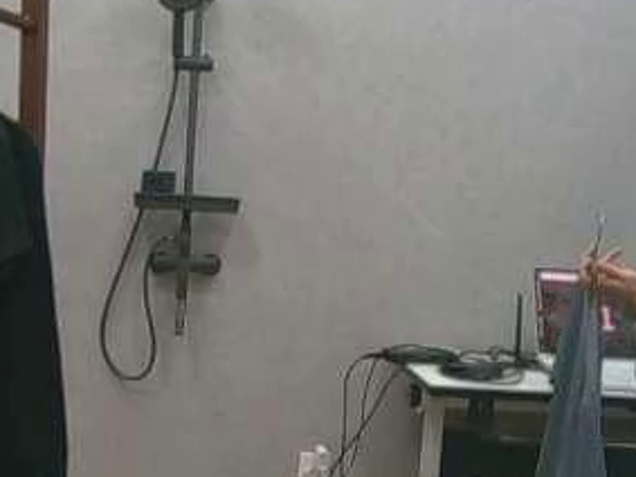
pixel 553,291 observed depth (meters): 2.34
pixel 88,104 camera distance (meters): 2.38
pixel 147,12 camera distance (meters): 2.39
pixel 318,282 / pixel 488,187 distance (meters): 0.53
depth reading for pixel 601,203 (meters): 2.55
